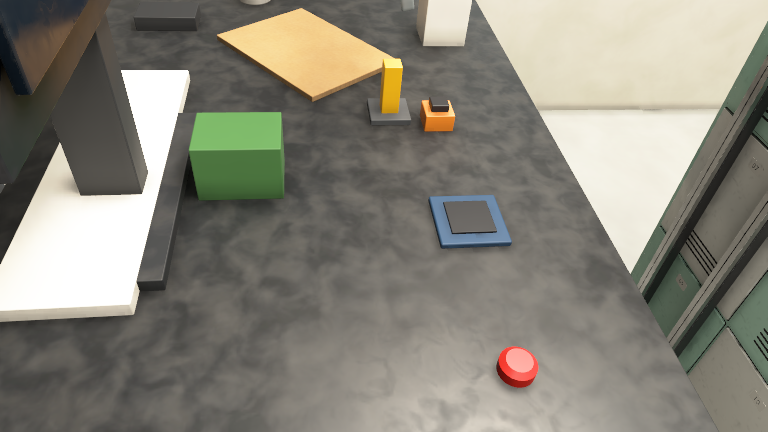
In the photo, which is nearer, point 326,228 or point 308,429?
point 308,429

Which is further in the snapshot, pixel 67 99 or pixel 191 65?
pixel 191 65

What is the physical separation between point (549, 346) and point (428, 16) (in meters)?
0.75

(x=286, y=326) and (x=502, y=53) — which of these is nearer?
(x=286, y=326)

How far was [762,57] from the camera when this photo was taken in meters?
0.95

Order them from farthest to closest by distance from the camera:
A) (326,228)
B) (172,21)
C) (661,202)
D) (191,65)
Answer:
1. (661,202)
2. (172,21)
3. (191,65)
4. (326,228)

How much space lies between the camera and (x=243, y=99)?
1.02 metres

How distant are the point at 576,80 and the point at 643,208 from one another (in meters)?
0.66

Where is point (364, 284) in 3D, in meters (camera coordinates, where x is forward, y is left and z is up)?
(0.726, 0.025, -0.086)

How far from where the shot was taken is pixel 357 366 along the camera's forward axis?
0.64 metres

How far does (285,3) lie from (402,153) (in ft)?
1.98

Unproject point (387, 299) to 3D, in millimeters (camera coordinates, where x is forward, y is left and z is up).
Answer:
(711, -4, -103)

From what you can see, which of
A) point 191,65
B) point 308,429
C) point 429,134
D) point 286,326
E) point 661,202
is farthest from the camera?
point 661,202

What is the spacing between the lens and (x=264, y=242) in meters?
0.77

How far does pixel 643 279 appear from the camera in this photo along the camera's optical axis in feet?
4.13

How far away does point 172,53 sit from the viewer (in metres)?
1.12

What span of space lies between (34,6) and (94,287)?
0.35 metres

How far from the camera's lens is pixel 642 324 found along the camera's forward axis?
710mm

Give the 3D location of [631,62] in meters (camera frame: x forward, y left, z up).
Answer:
(2.386, -1.026, 0.636)

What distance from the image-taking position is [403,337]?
2.203 feet

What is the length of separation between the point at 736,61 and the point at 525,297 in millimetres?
2294

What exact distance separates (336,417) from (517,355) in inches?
8.26

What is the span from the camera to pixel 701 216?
111.4 centimetres
